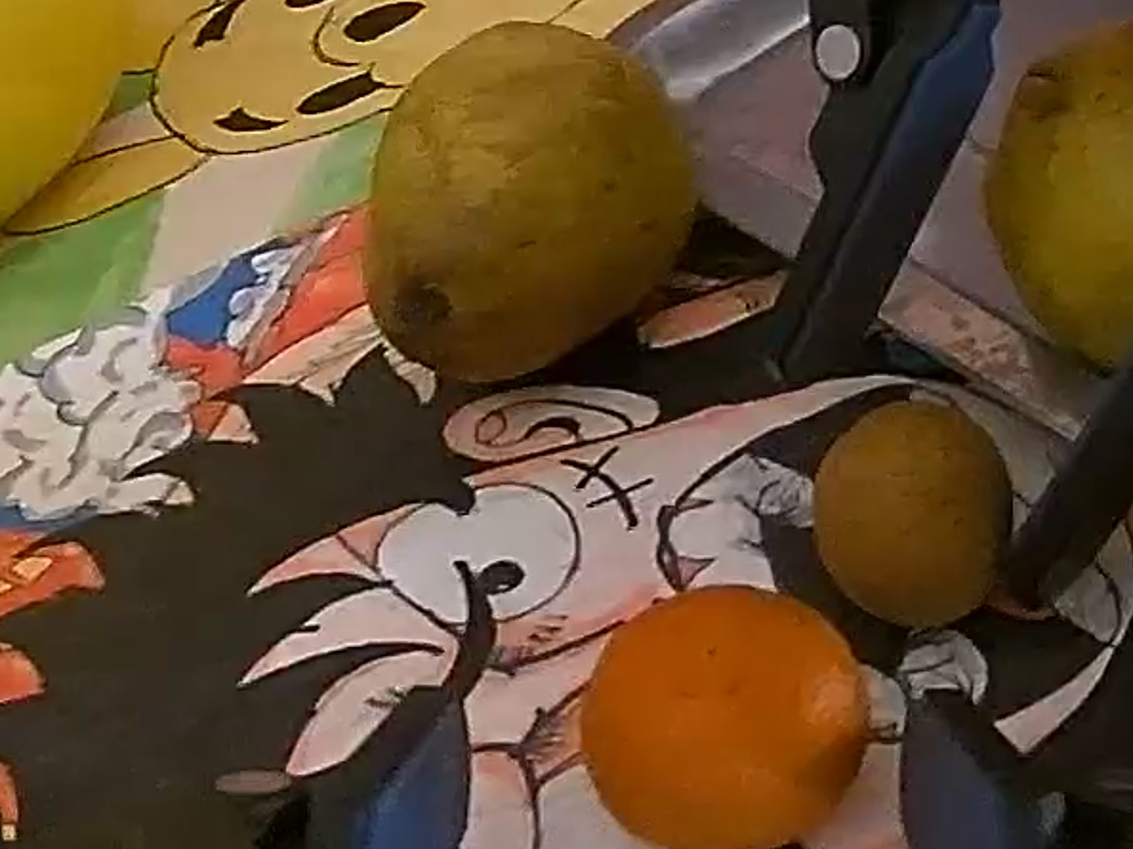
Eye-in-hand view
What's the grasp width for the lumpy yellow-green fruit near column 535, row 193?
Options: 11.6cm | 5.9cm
5.9cm
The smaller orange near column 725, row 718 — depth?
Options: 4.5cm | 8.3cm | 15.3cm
15.3cm
